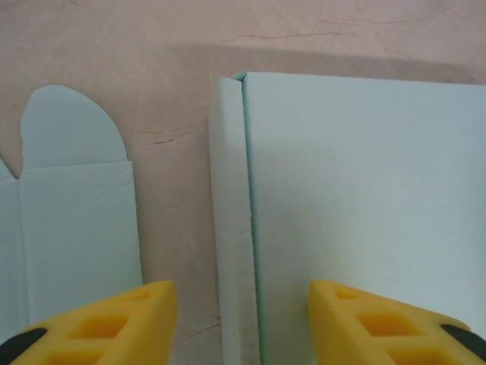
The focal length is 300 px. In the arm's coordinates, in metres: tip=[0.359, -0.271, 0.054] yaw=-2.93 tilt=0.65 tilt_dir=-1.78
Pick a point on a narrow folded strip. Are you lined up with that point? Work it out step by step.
Narrow folded strip: pixel (230, 228)
Where the gripper would land if lowered vertically: (241, 296)
Offset right in the picture ≈ -0.004 m
Offset up in the picture ≈ 0.020 m
Picture right, in the arm's axes = (cos(yaw), sin(yaw)) = (cos(-2.93), sin(-2.93)) = (-0.978, -0.210)
Picture up, in the arm's axes = (-sin(yaw), cos(yaw)) = (0.210, -0.978)
Move = offset right × picture right + offset up × picture up = -0.004 × (-0.978, -0.210) + 0.020 × (0.210, -0.978) = (0.008, -0.019) m
Goal = tip + move = (0.359, -0.271) + (0.008, -0.019) = (0.367, -0.290) m
Length of the move = √(0.008² + (-0.019)²) = 0.021 m
Lined up (within 0.02 m)? 0.021 ≥ 0.02, so no
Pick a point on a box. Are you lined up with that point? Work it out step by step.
Box: pixel (357, 198)
Where the gripper would land if lowered vertically: (241, 296)
Offset right in the picture ≈ 0.046 m
Offset up in the picture ≈ 0.031 m
Picture right, in the arm's axes = (cos(yaw), sin(yaw)) = (cos(-2.93), sin(-2.93)) = (-0.978, -0.210)
Picture up, in the arm's axes = (-sin(yaw), cos(yaw)) = (0.210, -0.978)
Move = offset right × picture right + offset up × picture up = 0.046 × (-0.978, -0.210) + 0.031 × (0.210, -0.978) = (-0.038, -0.040) m
Goal = tip + move = (0.359, -0.271) + (-0.038, -0.040) = (0.321, -0.311) m
Length of the move = √((-0.038)² + (-0.040)²) = 0.055 m
Lined up (within 0.02 m)? 0.055 ≥ 0.02, so no
